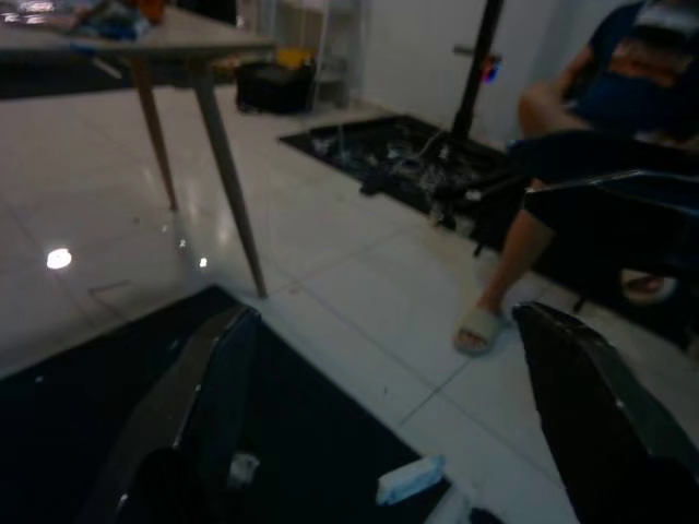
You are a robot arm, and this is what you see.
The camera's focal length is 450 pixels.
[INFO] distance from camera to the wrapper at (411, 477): 0.846 metres.
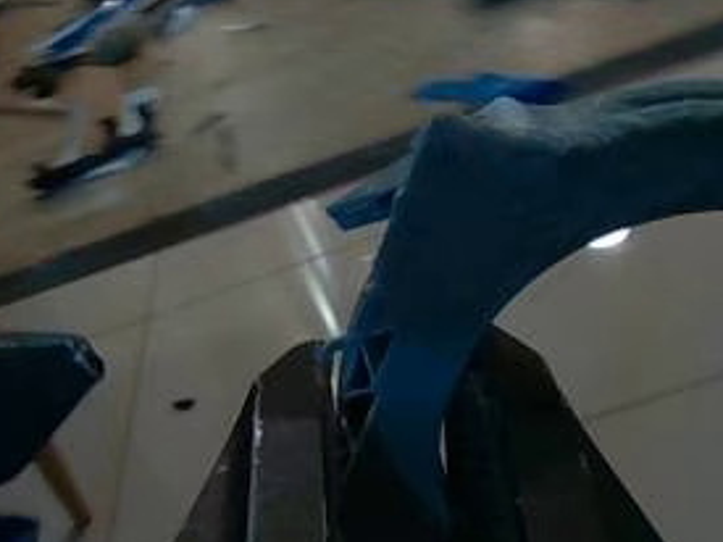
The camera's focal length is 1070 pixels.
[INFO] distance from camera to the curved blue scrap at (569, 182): 0.090 metres.
